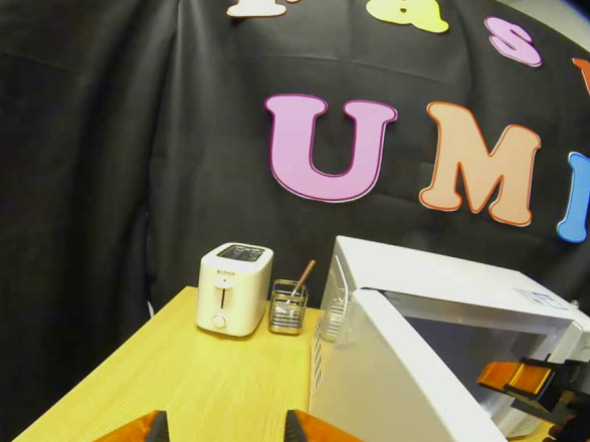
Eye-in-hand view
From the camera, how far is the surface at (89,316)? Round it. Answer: Approximately 60 cm
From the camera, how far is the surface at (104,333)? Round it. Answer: Approximately 64 cm
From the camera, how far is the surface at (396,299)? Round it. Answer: Approximately 31 cm
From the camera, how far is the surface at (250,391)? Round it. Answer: Approximately 41 cm
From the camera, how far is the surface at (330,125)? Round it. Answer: Approximately 76 cm
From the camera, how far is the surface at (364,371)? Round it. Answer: Approximately 23 cm
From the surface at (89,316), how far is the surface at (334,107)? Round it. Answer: Approximately 82 cm
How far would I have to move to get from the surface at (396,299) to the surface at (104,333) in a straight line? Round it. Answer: Approximately 70 cm
